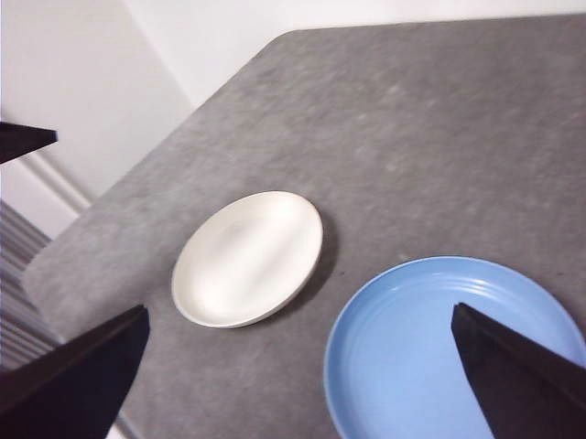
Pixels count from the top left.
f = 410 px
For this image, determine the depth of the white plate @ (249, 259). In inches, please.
20.2 in

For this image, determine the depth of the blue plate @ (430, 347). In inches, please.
14.0 in

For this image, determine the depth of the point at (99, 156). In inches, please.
51.5 in

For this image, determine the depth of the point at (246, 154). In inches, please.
26.9 in

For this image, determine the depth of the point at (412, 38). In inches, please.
27.9 in

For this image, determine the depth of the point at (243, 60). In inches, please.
44.5 in

